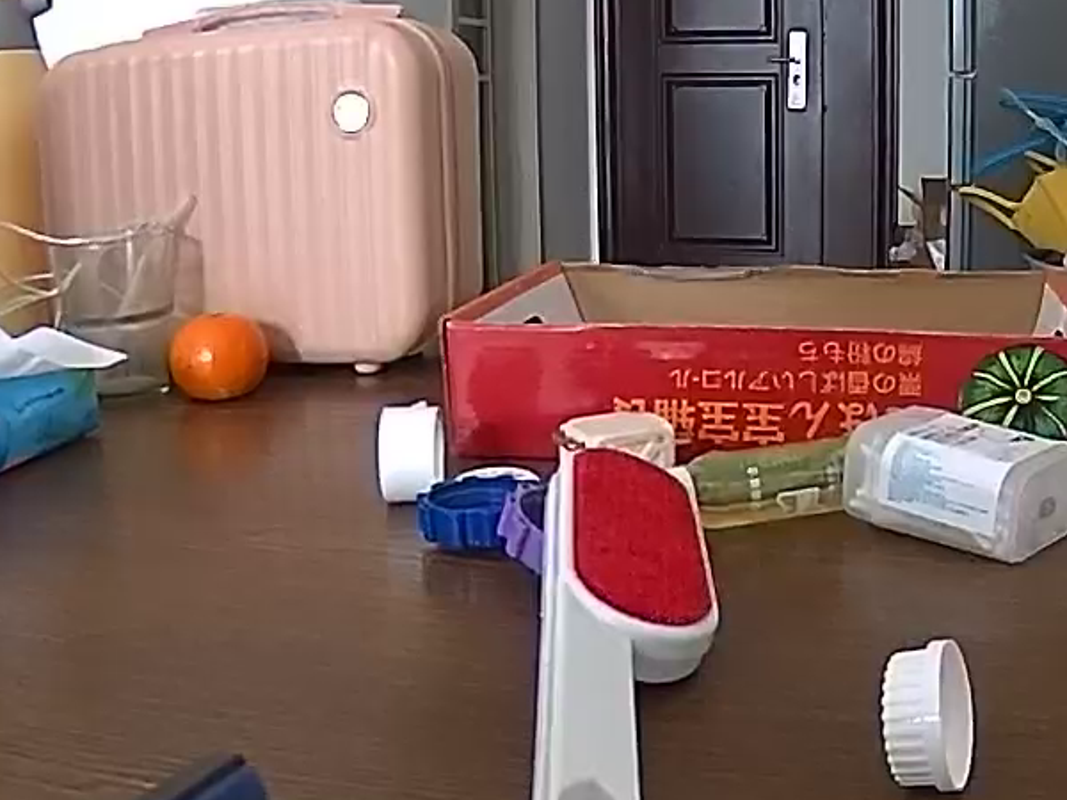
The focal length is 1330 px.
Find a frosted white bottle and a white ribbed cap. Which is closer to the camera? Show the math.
Frosted white bottle: at (943, 477), depth: about 53.1 cm
White ribbed cap: at (923, 694), depth: about 34.3 cm
Comparison: 34.3 < 53.1
Closer to the camera: white ribbed cap
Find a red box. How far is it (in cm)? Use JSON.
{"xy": [774, 349], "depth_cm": 63.8}
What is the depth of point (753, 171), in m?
5.103
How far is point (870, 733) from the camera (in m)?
0.390
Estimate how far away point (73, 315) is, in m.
0.821
